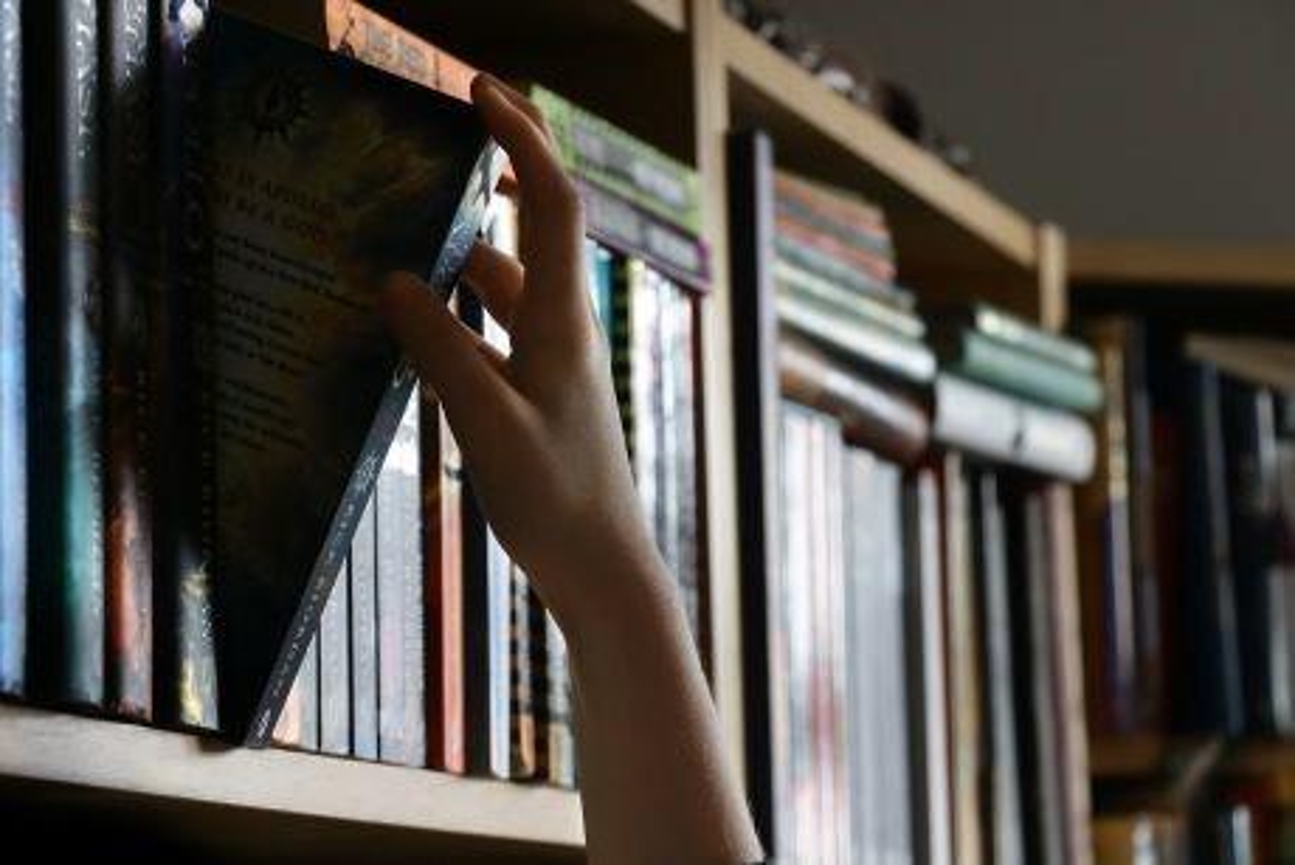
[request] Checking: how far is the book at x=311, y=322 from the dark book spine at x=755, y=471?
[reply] The book at x=311, y=322 and the dark book spine at x=755, y=471 sit about 1.3 ft from each other.
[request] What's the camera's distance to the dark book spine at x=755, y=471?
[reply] From the lens, the dark book spine at x=755, y=471 is about 5.8 ft away.
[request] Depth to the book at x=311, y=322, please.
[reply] In this image, the depth of the book at x=311, y=322 is roughly 4.5 ft.
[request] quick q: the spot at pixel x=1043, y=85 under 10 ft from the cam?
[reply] yes
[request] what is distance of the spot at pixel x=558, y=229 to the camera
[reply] The spot at pixel x=558, y=229 appears at a camera distance of 4.7 ft.
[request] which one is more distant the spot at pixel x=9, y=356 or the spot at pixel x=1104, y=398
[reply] Checking the spot at pixel x=9, y=356 against the spot at pixel x=1104, y=398, the farther from the camera turns out to be the spot at pixel x=1104, y=398.
